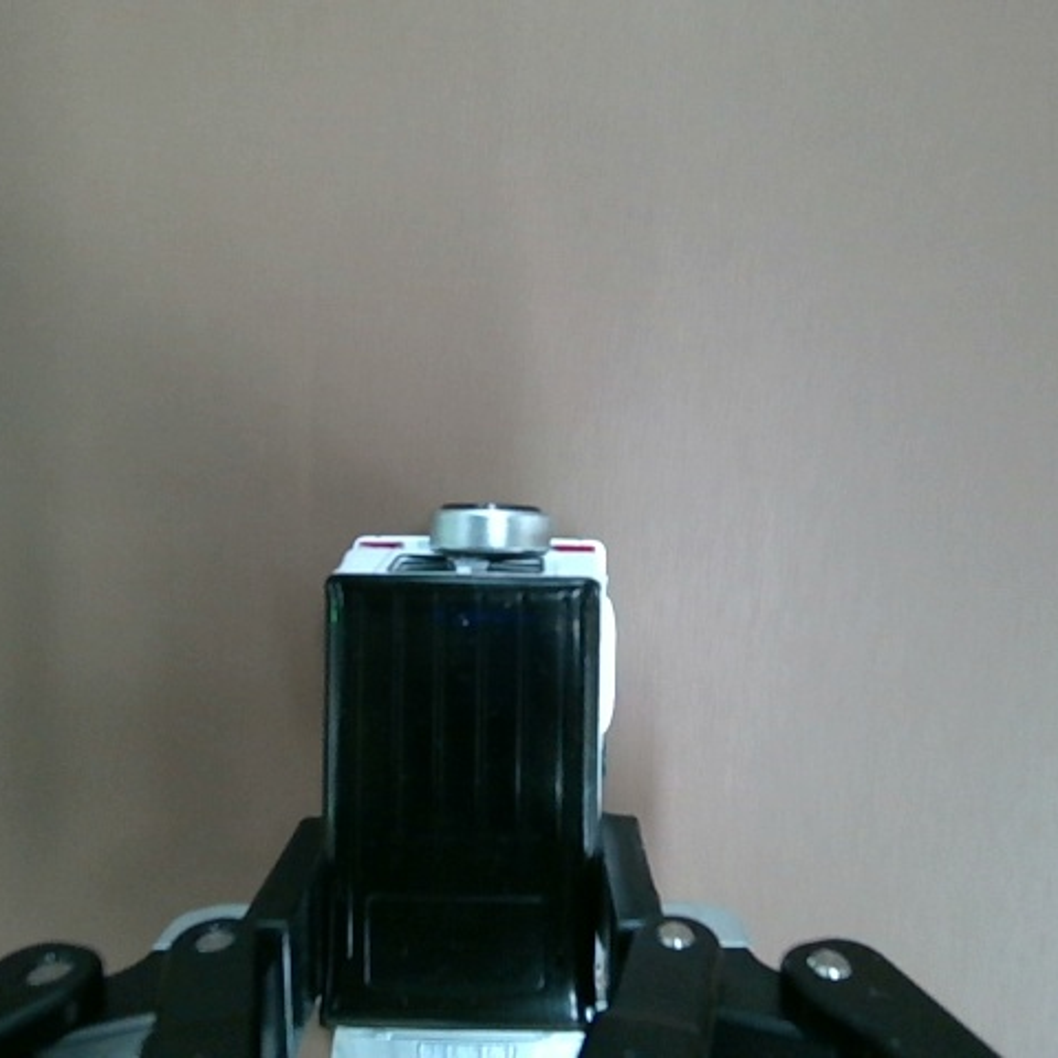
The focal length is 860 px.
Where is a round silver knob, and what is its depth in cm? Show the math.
Position in the image: (492, 530)
Edges: (430, 530), (549, 530)
Size in pixels = 549 − 430 = 119 px
True size ≈ 1.9 cm
Distance = focal length × true size / size in pixels = 860 × 1.9 / 119 = 13.7 cm
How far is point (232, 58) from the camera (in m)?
0.177
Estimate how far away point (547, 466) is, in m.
0.177
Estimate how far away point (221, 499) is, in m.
0.177
